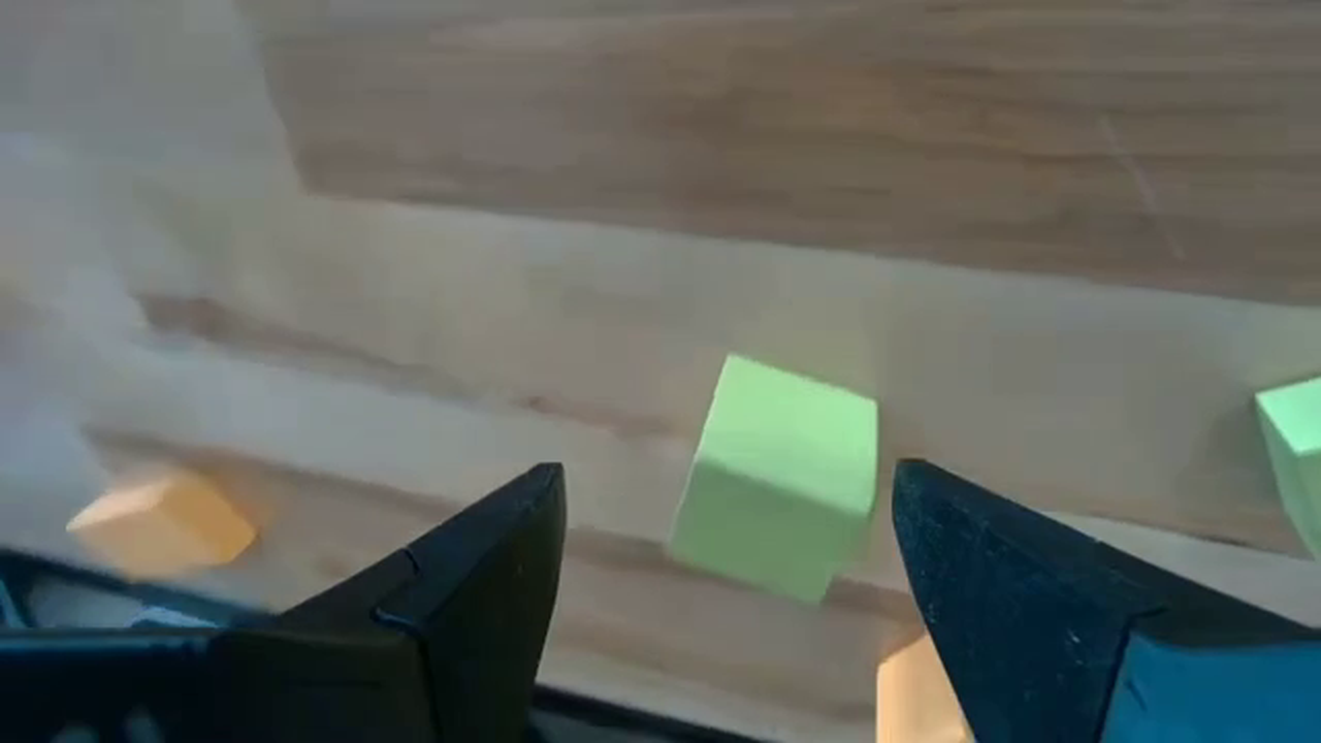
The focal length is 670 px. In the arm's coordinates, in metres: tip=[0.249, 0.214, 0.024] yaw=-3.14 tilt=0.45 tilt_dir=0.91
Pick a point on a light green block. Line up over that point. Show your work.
Light green block: pixel (772, 523)
Going straight down, the gripper lands at: (748, 446)
Gap right in the picture ≈ 0.006 m
Gap up in the picture ≈ -0.011 m
Picture right, in the arm's axes = (cos(yaw), sin(yaw)) = (cos(-3.14), sin(-3.14)) = (-1.000, -0.002)
Picture up, in the arm's axes = (-sin(yaw), cos(yaw)) = (0.002, -1.000)
Move = gap right × picture right + gap up × picture up = 0.006 × (-1.000, -0.002) + (-0.011) × (0.002, -1.000) = (-0.006, 0.011) m
Target = tip + move = (0.249, 0.214) + (-0.006, 0.011) = (0.243, 0.225) m
Length of the move = √((-0.006)² + 0.011²) = 0.013 m
Lined up before moving (within 0.02 m)? 0.013 < 0.02, so yes
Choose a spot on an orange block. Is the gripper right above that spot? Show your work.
Orange block: pixel (162, 527)
Going straight down, the gripper lands at: (748, 446)
Gap right in the picture ≈ -0.187 m
Gap up in the picture ≈ -0.094 m
Picture right, in the arm's axes = (cos(yaw), sin(yaw)) = (cos(-3.14), sin(-3.14)) = (-1.000, -0.002)
Picture up, in the arm's axes = (-sin(yaw), cos(yaw)) = (0.002, -1.000)
Move = gap right × picture right + gap up × picture up = -0.187 × (-1.000, -0.002) + (-0.094) × (0.002, -1.000) = (0.187, 0.094) m
Target = tip + move = (0.249, 0.214) + (0.187, 0.094) = (0.436, 0.308) m
Length of the move = √(0.187² + 0.094²) = 0.209 m
Lined up (within 0.02 m)? 0.209 ≥ 0.02, so no
